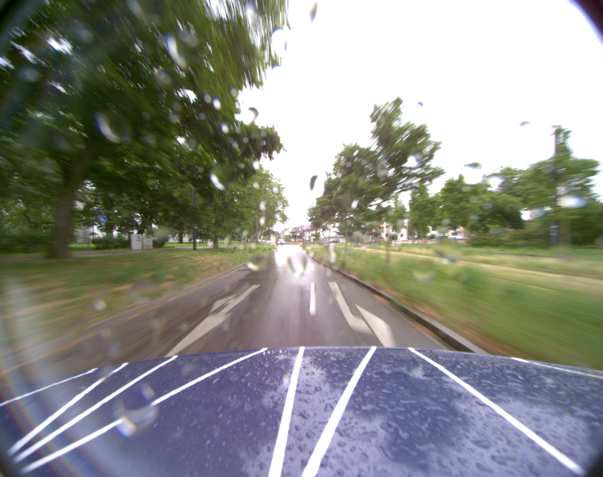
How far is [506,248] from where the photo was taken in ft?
79.5

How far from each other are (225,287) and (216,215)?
11.8 meters

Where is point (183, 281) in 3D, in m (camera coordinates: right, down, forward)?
(-4.63, 1.55, 8.22)

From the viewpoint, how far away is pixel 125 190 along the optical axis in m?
11.0

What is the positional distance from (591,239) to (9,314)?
3364 cm

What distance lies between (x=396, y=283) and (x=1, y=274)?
12.2 meters

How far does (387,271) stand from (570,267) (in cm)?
941

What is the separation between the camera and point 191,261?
40.3 ft

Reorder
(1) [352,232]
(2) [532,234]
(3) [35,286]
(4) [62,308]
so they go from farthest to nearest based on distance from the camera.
(1) [352,232], (2) [532,234], (3) [35,286], (4) [62,308]

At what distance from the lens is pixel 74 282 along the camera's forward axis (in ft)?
18.0

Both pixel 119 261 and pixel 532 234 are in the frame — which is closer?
pixel 119 261

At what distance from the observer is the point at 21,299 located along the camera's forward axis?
4.76m

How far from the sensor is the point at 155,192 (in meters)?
11.1

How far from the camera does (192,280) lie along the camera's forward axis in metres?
8.21

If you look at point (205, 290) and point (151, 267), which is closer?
point (205, 290)

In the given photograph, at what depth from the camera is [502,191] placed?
1123 inches

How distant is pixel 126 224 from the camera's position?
74.2 feet

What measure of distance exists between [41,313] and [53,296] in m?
1.13

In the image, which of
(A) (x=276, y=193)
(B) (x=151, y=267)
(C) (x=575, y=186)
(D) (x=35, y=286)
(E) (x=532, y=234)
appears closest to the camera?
(D) (x=35, y=286)

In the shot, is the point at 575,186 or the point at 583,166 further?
the point at 575,186

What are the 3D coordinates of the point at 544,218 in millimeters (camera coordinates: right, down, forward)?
(23995, -2200, 20984)

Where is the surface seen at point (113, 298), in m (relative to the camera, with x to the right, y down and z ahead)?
(-4.94, 1.49, 5.55)

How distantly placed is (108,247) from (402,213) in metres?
30.5
